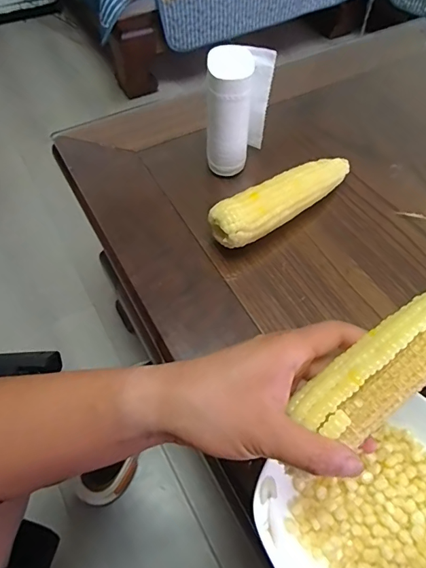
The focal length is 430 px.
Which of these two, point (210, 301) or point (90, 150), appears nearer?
point (210, 301)

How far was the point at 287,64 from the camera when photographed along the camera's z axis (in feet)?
2.163

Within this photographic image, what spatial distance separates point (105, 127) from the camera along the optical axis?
0.593 metres

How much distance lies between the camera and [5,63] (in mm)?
1361

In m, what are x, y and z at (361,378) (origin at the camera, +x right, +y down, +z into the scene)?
(0.090, 0.057, 0.264)

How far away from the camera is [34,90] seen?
1401mm

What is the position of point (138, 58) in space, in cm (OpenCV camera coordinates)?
(-22.7, -68.7, 126.8)

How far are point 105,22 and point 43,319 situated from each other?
0.756 metres

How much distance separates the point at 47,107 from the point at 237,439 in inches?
57.48

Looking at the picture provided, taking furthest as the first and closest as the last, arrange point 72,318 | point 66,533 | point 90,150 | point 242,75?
point 72,318, point 66,533, point 90,150, point 242,75

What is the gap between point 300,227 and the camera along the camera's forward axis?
0.536 meters

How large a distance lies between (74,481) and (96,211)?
50.6 centimetres

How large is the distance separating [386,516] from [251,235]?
0.282m

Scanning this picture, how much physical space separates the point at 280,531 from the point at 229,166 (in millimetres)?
399

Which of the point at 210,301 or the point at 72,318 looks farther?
the point at 72,318

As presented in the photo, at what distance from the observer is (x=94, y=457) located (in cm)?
29.5

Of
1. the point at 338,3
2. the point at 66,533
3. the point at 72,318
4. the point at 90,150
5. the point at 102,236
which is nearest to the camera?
the point at 102,236

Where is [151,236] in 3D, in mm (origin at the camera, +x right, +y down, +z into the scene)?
(-73, -59, 513)

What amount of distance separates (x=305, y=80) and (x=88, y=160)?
1.176 feet

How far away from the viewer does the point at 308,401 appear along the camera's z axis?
274 mm

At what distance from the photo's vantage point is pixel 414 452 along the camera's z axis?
368 mm

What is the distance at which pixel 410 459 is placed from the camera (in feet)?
1.208
